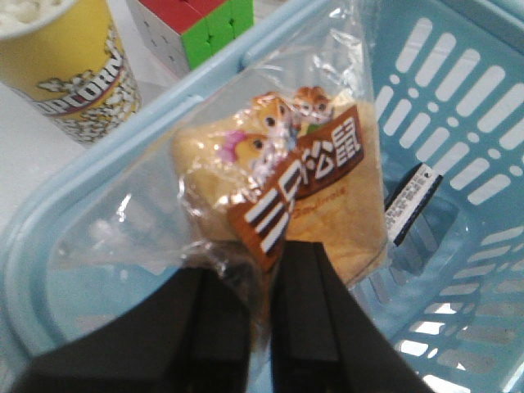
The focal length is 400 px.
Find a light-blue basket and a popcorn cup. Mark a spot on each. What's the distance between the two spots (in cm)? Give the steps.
Light-blue basket: at (444, 300), depth ~ 30.6 cm
Popcorn cup: at (62, 60), depth ~ 28.9 cm
Gap in the image plane ~ 33.1 cm
Depth gap = 30.6 - 28.9 = 1.7 cm
Straight-line distance = sqrt(gap in the image plane**2 + depth gap**2) = sqrt(33.1**2 + 1.7**2) = 33.1 cm
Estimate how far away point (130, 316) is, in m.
0.078
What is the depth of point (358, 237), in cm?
15.5
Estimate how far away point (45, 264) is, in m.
0.194
